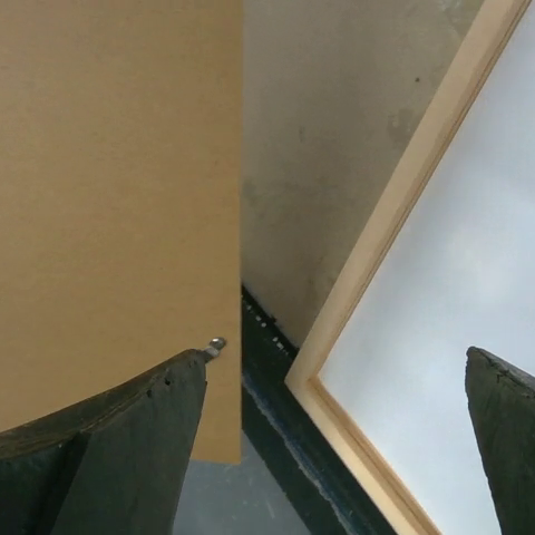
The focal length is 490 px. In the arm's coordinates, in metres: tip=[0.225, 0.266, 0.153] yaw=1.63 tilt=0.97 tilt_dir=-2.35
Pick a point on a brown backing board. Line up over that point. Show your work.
Brown backing board: at (49, 110)
Spot straight below the gripper: (522, 296)
Offset right in the picture ≈ -0.134 m
Offset up in the picture ≈ 0.085 m
Picture right, in the arm's axes = (cos(yaw), sin(yaw)) = (cos(1.63), sin(1.63)) = (-0.059, 0.998)
Picture up, in the arm's axes = (-sin(yaw), cos(yaw)) = (-0.998, -0.059)
Move = offset right * picture right + offset up * picture up = -0.134 * (-0.059, 0.998) + 0.085 * (-0.998, -0.059) = (-0.077, -0.139) m
Goal = tip + move = (0.225, 0.266) + (-0.077, -0.139) = (0.148, 0.127) m
Length of the move = sqrt((-0.077)^2 + (-0.139)^2) = 0.159 m
Lined up already (within 0.02 m)? 0.159 >= 0.02, so no
